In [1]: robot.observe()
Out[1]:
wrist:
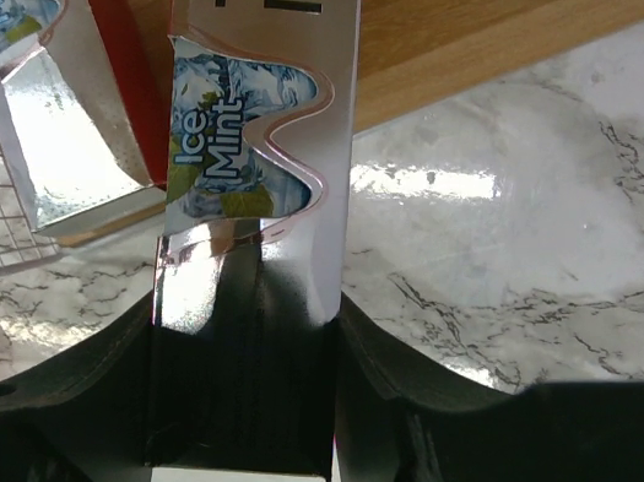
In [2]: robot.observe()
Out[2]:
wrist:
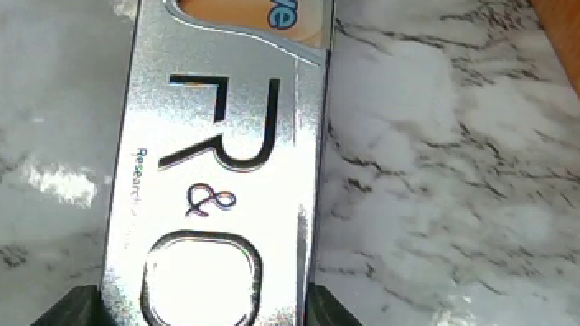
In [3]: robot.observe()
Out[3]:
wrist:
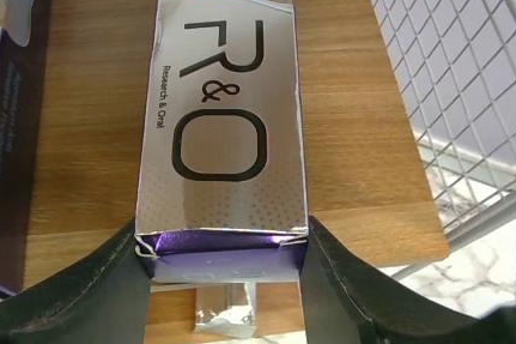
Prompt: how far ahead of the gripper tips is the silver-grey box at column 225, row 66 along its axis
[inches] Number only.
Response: 1.3

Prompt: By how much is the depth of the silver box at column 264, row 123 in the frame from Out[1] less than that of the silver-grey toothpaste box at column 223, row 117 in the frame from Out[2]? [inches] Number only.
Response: 1.3

